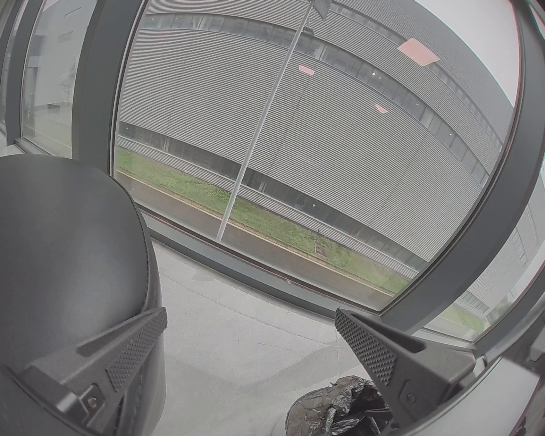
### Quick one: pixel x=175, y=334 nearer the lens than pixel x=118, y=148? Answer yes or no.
yes

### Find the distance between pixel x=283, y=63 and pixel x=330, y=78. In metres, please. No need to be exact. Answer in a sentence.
In the real scene, pixel x=283, y=63 and pixel x=330, y=78 are separated by 0.12m, point to point.

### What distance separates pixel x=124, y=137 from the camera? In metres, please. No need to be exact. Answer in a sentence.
Looking through the camera, pixel x=124, y=137 is about 0.49m away.

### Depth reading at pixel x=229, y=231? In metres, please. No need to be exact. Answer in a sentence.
Relative to the camera, pixel x=229, y=231 sits at a depth of 0.63m.

